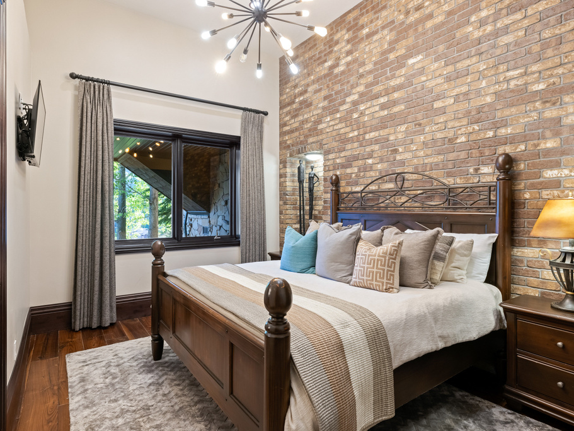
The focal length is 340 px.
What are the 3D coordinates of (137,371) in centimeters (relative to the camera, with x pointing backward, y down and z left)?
(-250, 115, 111)

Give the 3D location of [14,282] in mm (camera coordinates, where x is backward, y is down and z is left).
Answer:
(-2175, 432, 1762)

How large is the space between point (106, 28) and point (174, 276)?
2.87m

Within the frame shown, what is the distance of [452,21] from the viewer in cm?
277

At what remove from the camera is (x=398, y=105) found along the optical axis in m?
3.20

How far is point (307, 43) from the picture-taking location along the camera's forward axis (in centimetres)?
434

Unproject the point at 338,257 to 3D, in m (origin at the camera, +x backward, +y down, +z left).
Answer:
(-2.51, 0.31, -0.38)

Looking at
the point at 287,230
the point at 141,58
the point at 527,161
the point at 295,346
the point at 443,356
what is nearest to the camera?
the point at 295,346

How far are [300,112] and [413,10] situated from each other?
5.84 feet

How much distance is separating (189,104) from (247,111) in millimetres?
778

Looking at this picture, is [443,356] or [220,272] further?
[220,272]

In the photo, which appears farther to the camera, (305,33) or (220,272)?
(305,33)

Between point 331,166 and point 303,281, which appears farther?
point 331,166

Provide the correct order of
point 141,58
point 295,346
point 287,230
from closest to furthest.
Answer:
point 295,346 < point 287,230 < point 141,58

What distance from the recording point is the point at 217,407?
2.05m

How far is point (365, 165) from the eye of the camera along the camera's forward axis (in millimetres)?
3562

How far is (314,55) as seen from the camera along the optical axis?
423 cm

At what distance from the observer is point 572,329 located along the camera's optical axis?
5.88 feet

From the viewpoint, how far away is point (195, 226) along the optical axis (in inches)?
172

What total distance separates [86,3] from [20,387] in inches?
141

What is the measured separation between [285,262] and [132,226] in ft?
6.83

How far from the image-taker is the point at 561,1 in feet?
7.13

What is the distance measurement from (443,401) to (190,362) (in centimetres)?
160
